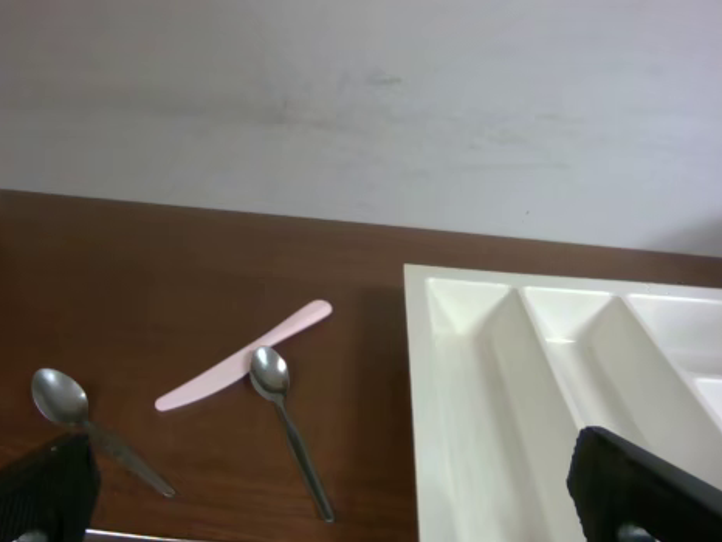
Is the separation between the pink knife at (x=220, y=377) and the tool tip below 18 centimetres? no
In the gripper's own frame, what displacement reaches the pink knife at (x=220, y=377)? Shift 8.5 centimetres left, 15.1 centimetres down and 22.5 centimetres forward.
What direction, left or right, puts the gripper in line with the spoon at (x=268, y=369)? Hmm, left.
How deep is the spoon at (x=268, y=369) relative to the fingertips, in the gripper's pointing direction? Looks like 21.5 centimetres.
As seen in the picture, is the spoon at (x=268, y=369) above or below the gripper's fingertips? The spoon at (x=268, y=369) appears above the gripper's fingertips in the picture.
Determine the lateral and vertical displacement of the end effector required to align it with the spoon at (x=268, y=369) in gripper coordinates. The sideways and vertical offset from the gripper's axis to the spoon at (x=268, y=369) is 4.8 centimetres left and 13.7 centimetres down.
